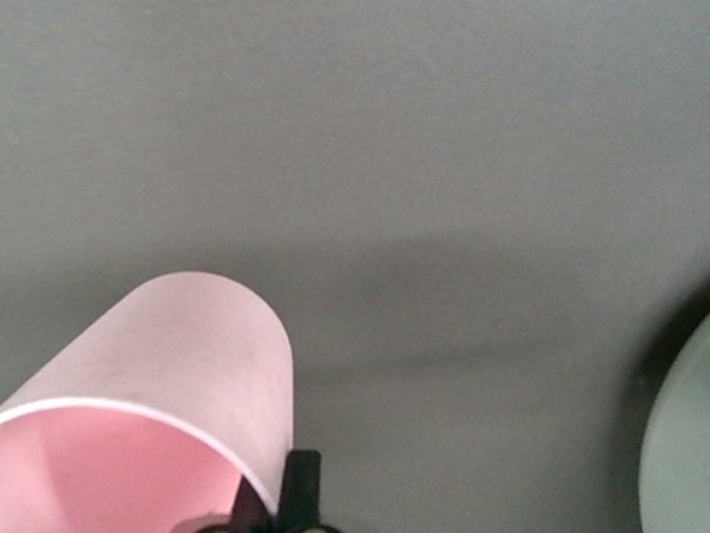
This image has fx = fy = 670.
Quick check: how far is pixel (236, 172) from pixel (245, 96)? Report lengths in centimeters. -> About 3.3 cm apart.
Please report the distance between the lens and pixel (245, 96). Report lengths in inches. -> It's 11.1 in away.
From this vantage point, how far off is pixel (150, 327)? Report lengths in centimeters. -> Approximately 15.4 cm.
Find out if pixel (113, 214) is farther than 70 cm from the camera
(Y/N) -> N.
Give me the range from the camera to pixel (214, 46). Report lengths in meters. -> The depth is 0.277 m.
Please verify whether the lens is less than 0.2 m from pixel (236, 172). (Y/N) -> N.
